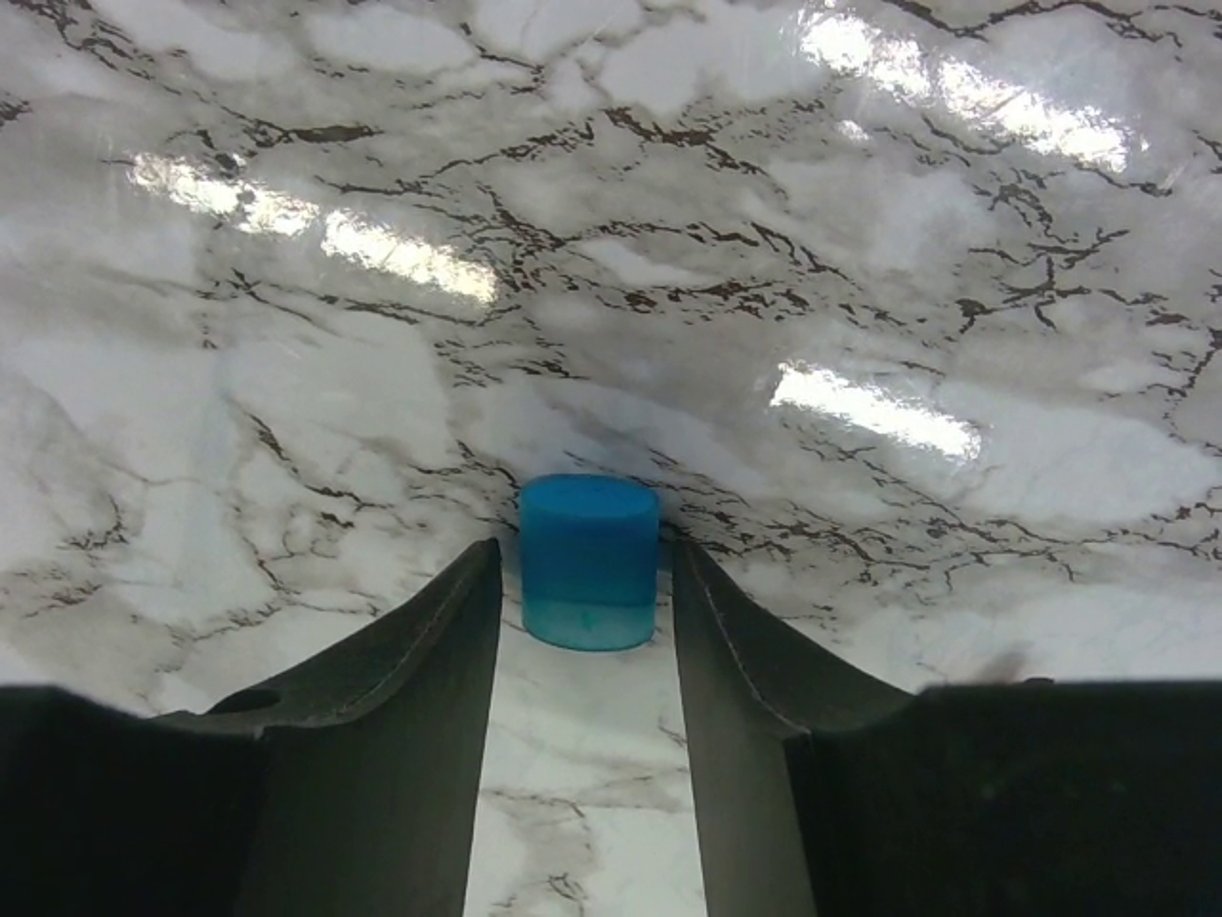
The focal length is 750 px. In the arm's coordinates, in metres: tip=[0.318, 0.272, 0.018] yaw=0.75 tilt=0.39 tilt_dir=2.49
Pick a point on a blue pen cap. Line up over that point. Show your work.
Blue pen cap: pixel (587, 524)
Where the gripper would land: (585, 561)
Offset right in the picture ≈ 0.002 m
Offset up in the picture ≈ 0.015 m
Picture right, in the arm's axes = (cos(yaw), sin(yaw)) = (cos(0.75), sin(0.75)) = (0.732, 0.682)
Picture up, in the arm's axes = (-sin(yaw), cos(yaw)) = (-0.682, 0.732)
Move = offset right × picture right + offset up × picture up = 0.002 × (0.732, 0.682) + 0.015 × (-0.682, 0.732) = (-0.009, 0.012) m
New position = tip + move = (0.318, 0.272) + (-0.009, 0.012) = (0.309, 0.284) m
Length of the move = √((-0.009)² + 0.012²) = 0.015 m
Lined up before moving (within 0.02 m)? 0.015 < 0.02, so yes
